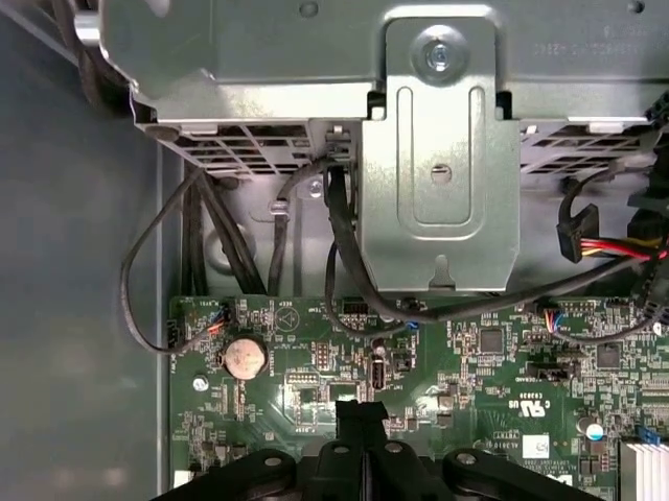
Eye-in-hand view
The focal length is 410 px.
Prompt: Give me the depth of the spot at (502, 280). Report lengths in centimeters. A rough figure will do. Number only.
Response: 13

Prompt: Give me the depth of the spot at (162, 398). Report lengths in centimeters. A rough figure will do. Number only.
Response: 20

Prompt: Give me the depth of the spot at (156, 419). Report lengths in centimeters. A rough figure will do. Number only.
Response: 20

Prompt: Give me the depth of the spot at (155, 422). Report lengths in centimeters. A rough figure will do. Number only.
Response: 20

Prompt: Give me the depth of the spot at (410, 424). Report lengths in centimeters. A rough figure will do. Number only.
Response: 21

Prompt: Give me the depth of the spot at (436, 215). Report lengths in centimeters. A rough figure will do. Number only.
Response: 13

